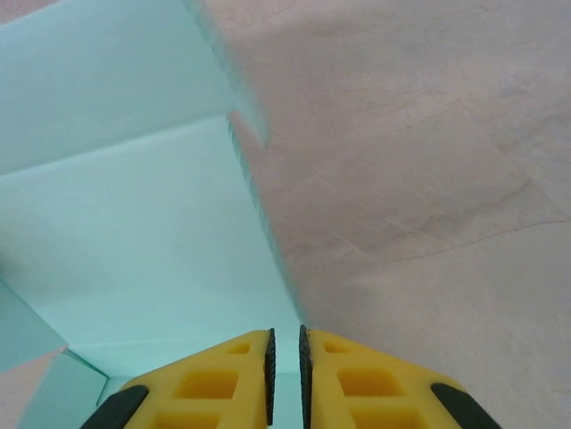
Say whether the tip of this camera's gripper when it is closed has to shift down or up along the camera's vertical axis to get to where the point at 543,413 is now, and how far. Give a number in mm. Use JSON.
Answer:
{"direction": "down", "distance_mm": 49}

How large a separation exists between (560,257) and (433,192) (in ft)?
0.210

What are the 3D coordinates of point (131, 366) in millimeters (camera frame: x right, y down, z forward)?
(-86, 87, 201)

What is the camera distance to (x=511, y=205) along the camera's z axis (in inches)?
6.89

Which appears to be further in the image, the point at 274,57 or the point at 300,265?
the point at 274,57

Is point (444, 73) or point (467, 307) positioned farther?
point (444, 73)

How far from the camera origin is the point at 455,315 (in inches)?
6.68

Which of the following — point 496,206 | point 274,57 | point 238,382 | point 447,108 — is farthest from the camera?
point 274,57

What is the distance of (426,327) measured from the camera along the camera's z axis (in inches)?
6.78

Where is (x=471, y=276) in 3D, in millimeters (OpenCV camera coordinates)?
(94, 30, 172)

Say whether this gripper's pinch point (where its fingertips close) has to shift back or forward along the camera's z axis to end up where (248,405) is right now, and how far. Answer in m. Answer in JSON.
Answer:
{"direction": "back", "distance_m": 0.035}

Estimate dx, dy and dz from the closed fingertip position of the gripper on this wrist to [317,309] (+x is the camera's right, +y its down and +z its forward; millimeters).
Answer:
(18, 16, 100)

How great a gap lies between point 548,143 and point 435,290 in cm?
9.5

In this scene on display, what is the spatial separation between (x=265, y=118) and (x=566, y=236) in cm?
18.2

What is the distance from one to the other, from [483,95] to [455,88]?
0.61 inches

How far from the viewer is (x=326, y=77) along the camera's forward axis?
0.767 ft

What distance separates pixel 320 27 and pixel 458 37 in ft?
0.300

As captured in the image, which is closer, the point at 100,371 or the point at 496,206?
the point at 496,206

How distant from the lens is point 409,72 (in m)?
0.215

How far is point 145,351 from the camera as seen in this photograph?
190mm

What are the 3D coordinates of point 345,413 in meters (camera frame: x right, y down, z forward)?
(0.010, 0.031, 0.055)

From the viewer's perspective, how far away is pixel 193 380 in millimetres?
70

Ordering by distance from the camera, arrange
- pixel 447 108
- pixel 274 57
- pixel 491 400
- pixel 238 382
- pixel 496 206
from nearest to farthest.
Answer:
1. pixel 238 382
2. pixel 491 400
3. pixel 496 206
4. pixel 447 108
5. pixel 274 57

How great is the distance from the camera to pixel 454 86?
20.2 cm

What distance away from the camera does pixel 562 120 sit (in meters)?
0.179

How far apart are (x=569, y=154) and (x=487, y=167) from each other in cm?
3.7

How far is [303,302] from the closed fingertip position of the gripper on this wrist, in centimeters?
10.5
